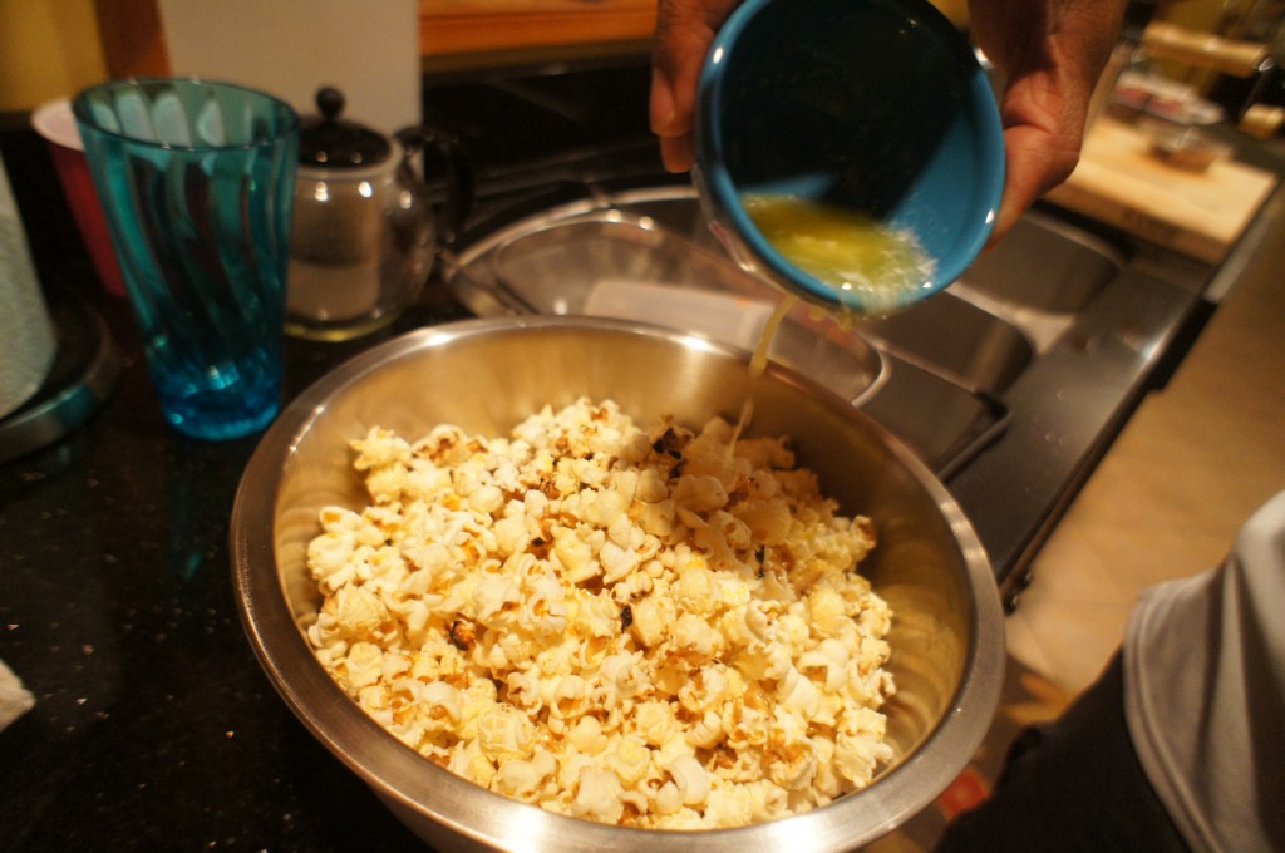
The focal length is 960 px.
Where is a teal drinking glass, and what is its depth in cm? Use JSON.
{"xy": [201, 237], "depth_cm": 41.8}
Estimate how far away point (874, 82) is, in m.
0.39
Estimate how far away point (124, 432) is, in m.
0.46
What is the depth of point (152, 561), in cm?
40.5
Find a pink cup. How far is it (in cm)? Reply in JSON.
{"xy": [80, 188], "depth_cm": 47.6}
